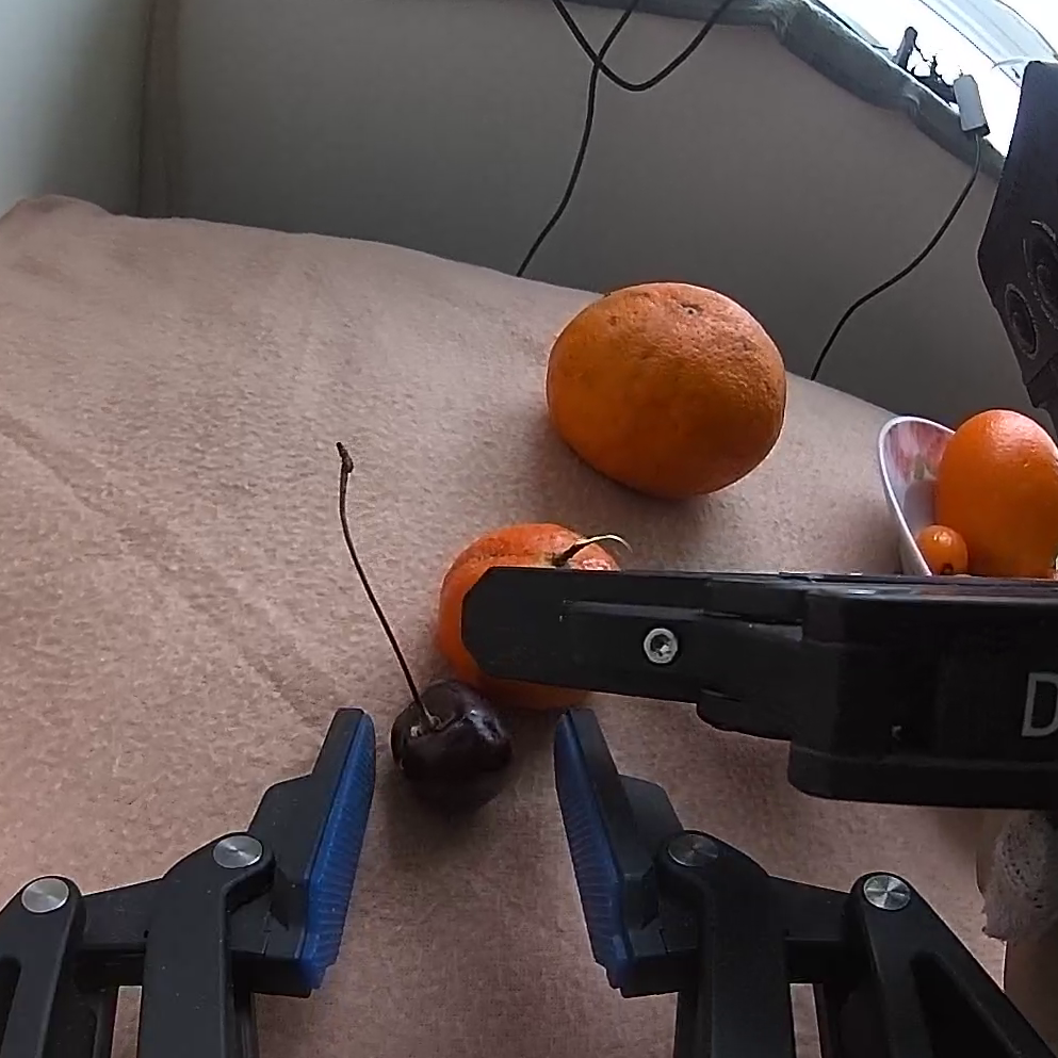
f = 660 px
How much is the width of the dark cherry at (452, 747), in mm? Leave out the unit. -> 23
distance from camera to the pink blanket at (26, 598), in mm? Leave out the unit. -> 120
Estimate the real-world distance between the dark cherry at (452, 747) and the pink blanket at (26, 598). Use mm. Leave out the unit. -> 97
